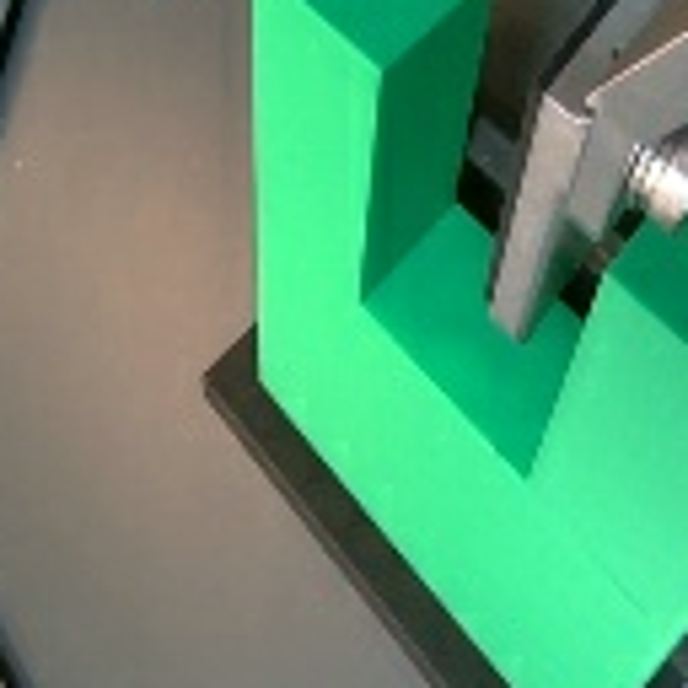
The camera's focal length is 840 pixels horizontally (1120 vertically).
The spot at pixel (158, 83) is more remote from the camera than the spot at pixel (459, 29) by thirteen centimetres.
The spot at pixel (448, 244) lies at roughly seventeen centimetres from the camera.
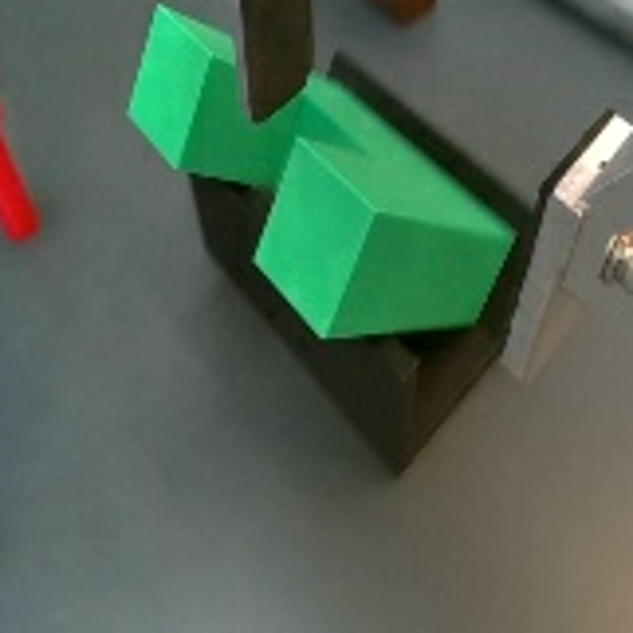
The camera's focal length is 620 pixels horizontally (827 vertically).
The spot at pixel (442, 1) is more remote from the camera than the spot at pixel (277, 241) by nineteen centimetres.
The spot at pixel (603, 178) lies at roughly ten centimetres from the camera.
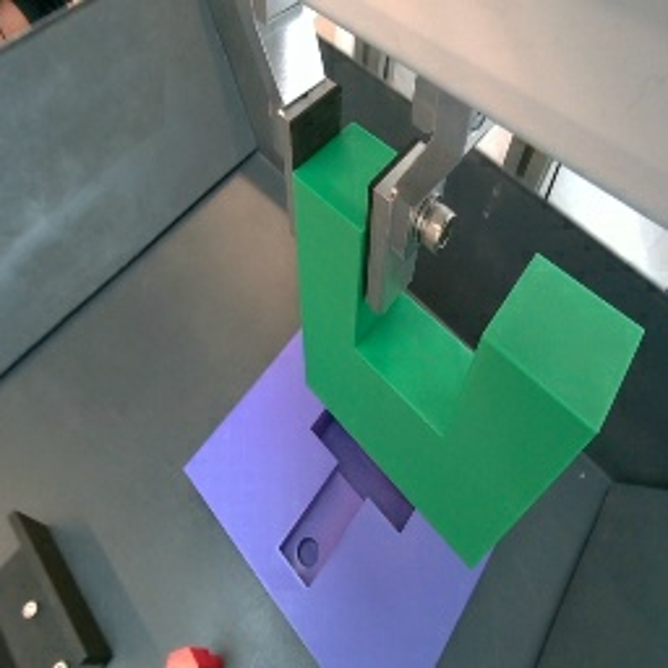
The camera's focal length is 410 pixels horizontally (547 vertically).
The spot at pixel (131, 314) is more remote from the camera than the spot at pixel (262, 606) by twelve centimetres.
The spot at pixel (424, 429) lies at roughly fifteen centimetres from the camera.
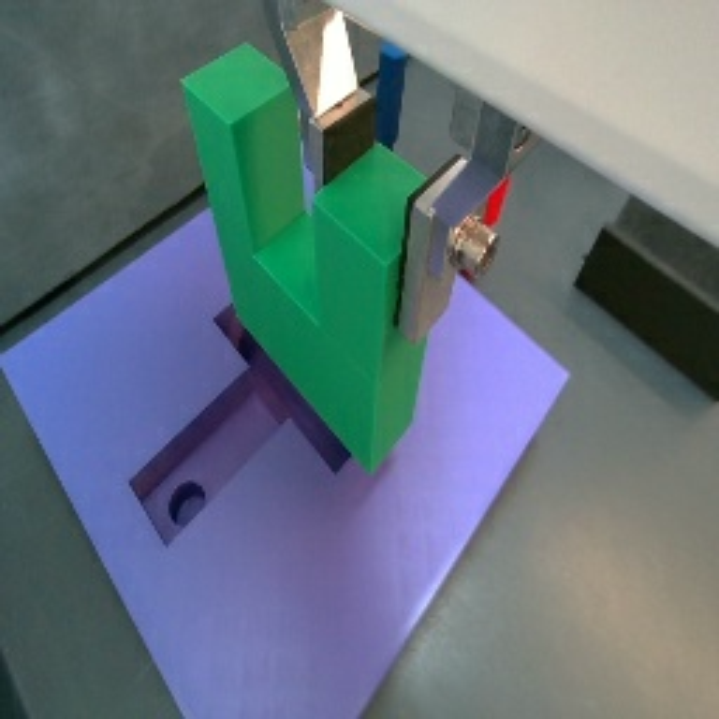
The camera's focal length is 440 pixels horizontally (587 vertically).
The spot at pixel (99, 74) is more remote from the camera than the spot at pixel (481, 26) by twenty-six centimetres.
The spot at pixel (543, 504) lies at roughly twenty-eight centimetres from the camera.
